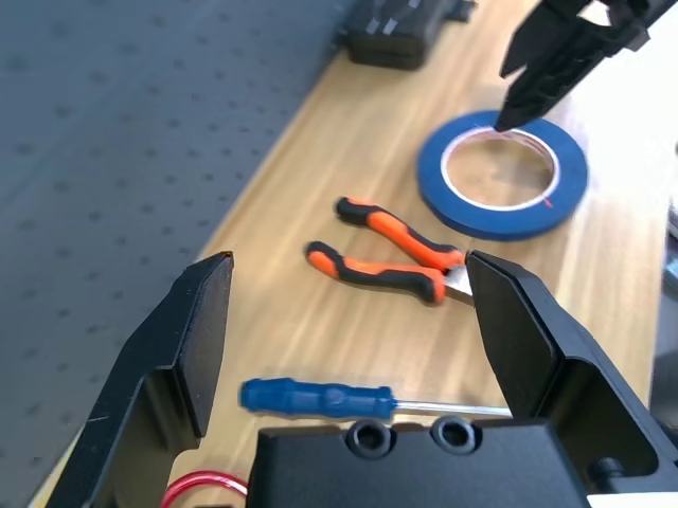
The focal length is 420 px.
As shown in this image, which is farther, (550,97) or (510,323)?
(550,97)

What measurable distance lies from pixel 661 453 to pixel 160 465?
0.087 metres

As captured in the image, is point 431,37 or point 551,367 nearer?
point 551,367

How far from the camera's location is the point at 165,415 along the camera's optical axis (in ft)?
0.271

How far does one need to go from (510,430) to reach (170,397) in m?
0.062

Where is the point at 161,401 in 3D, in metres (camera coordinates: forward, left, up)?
(0.081, 0.034, -0.028)

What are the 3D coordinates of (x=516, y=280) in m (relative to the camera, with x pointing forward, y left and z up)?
(0.103, -0.044, -0.006)

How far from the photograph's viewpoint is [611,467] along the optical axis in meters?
0.065

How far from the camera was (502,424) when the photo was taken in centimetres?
6.3

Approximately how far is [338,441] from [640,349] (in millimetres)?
252

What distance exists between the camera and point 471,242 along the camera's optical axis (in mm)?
289

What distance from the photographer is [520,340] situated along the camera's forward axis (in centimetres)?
9.7

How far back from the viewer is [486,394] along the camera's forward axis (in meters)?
0.231

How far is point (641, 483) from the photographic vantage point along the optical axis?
0.201 ft

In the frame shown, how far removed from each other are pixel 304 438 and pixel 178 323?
4.2 centimetres

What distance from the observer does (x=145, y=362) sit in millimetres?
79

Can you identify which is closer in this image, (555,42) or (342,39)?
(555,42)
